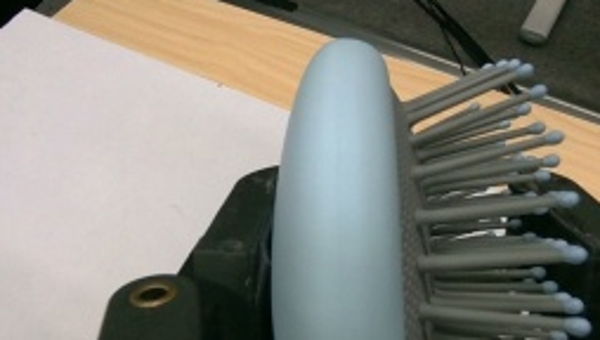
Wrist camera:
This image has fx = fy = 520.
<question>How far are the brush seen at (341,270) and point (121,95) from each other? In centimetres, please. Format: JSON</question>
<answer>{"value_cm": 35.7}</answer>
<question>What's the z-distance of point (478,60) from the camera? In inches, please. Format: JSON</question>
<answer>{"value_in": 48.1}</answer>
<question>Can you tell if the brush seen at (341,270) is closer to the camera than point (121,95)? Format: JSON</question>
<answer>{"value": true}</answer>
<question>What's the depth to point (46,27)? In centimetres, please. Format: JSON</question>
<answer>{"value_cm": 44.3}</answer>
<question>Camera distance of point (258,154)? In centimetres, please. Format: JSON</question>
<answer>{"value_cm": 34.7}</answer>
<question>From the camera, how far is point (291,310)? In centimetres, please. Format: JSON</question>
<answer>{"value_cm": 6.8}</answer>
